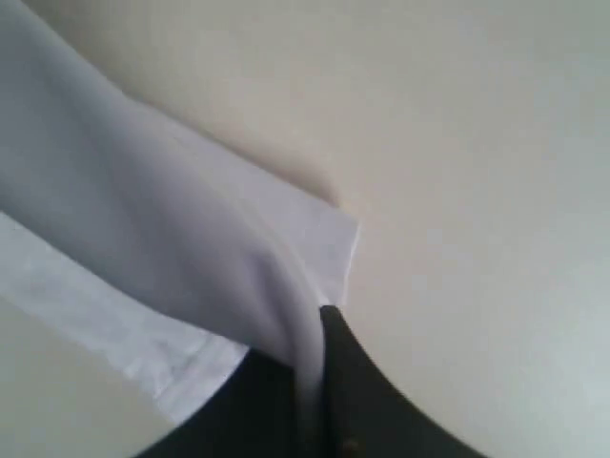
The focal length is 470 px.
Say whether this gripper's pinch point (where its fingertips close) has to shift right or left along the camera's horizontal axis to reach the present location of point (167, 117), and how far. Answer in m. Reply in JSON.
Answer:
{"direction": "left", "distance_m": 0.058}

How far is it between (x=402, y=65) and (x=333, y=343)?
13.3 cm

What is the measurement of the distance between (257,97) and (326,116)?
3.0 centimetres

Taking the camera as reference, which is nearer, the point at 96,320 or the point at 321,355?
the point at 321,355

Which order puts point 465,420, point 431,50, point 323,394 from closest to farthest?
point 323,394 < point 431,50 < point 465,420

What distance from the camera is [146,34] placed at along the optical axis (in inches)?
7.59

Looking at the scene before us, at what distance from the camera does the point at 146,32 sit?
19.3 cm

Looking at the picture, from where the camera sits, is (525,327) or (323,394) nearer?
(323,394)

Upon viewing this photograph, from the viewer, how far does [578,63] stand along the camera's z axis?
0.612ft

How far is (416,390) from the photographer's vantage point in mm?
243

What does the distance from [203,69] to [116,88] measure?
3.9cm

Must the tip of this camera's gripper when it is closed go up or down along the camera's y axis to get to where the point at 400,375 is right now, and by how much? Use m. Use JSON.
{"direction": "down", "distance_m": 0.051}

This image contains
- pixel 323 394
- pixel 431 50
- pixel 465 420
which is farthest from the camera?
pixel 465 420

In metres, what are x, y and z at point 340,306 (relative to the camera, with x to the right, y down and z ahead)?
(0.018, 0.046, 0.229)

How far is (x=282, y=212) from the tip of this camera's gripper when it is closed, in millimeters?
99

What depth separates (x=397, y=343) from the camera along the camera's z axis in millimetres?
234

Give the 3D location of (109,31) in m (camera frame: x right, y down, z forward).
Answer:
(-0.079, -0.073, 0.193)

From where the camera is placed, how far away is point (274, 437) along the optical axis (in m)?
0.065

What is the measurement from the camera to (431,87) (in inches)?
7.58

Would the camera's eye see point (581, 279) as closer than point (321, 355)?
No

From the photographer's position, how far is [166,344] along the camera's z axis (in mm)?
247

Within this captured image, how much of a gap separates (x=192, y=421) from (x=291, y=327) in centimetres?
3.6

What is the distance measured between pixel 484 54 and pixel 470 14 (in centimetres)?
1.6

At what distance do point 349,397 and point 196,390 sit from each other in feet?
0.658

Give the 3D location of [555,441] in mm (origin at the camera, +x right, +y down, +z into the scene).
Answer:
(132, 120, 248)

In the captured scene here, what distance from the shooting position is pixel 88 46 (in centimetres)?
19.6

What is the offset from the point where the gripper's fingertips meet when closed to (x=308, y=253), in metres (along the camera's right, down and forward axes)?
(0.003, -0.012, 0.099)
